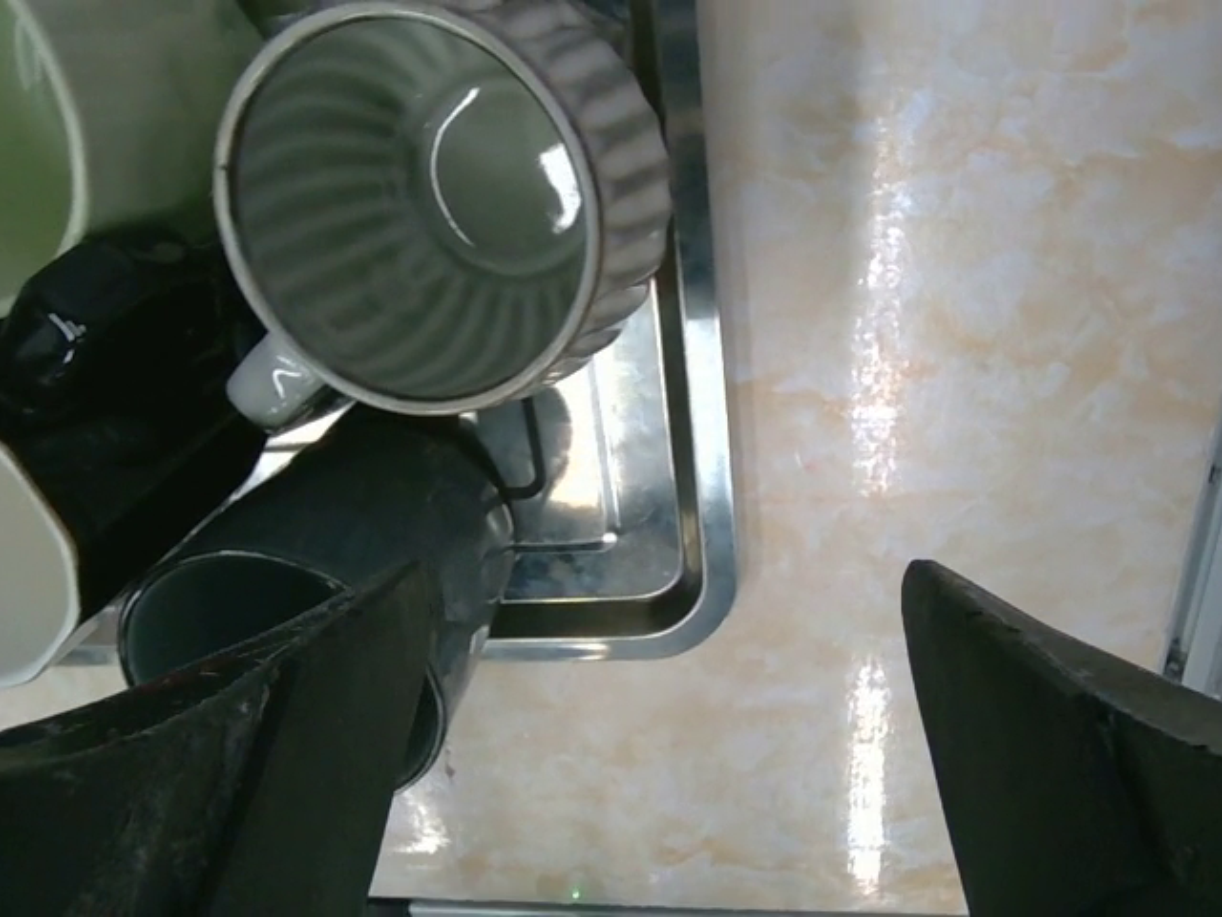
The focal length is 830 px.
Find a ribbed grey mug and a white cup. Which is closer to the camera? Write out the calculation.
Ribbed grey mug: at (442, 190), depth ≈ 24.4 cm
White cup: at (105, 148), depth ≈ 16.7 cm
Compare the depths: 16.7 < 24.4
Closer to the camera: white cup
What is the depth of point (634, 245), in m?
0.19
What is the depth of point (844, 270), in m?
0.25
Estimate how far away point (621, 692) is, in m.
0.33
